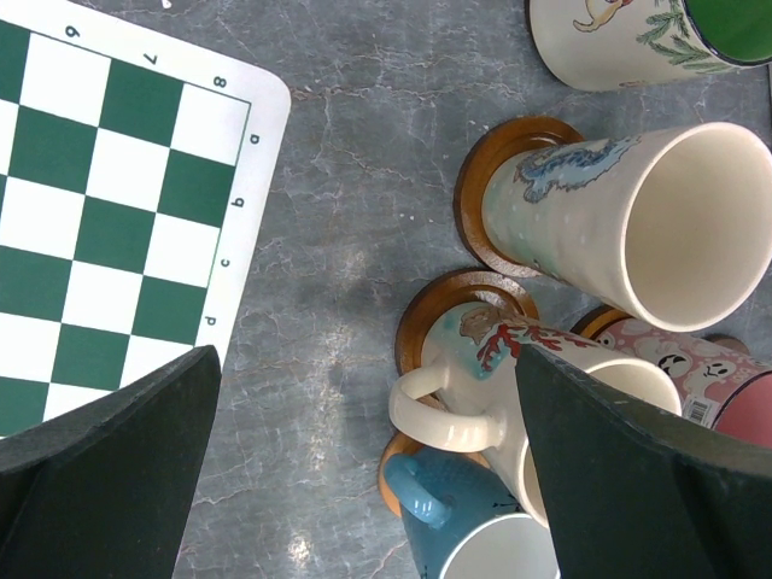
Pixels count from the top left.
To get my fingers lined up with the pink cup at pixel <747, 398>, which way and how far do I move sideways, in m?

0.218 to the right

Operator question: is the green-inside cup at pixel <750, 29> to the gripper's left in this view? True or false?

false

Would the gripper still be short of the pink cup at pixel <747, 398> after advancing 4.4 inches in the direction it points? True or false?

false

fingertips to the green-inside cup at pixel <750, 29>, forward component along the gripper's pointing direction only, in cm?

19.4

